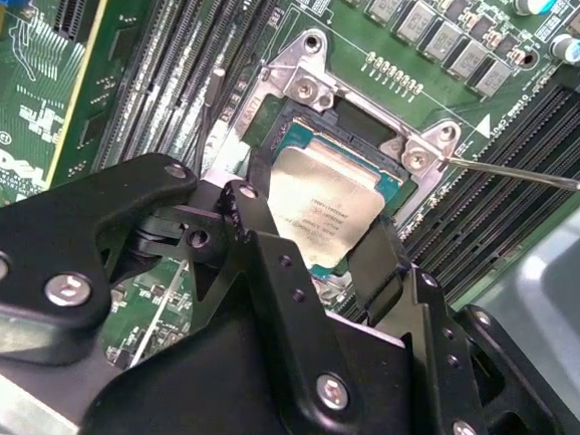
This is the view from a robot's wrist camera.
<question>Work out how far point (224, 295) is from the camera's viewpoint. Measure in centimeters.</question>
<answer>approx. 9.3 centimeters</answer>
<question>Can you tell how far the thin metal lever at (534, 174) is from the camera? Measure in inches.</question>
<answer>approx. 5.5 inches</answer>
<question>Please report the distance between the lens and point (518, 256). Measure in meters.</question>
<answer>approx. 0.164 meters</answer>
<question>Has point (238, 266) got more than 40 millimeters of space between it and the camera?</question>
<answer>yes</answer>
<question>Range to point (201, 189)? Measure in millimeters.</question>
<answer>approx. 115 millimeters</answer>
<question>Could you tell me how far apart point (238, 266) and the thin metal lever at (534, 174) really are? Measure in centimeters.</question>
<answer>approx. 11.4 centimeters</answer>
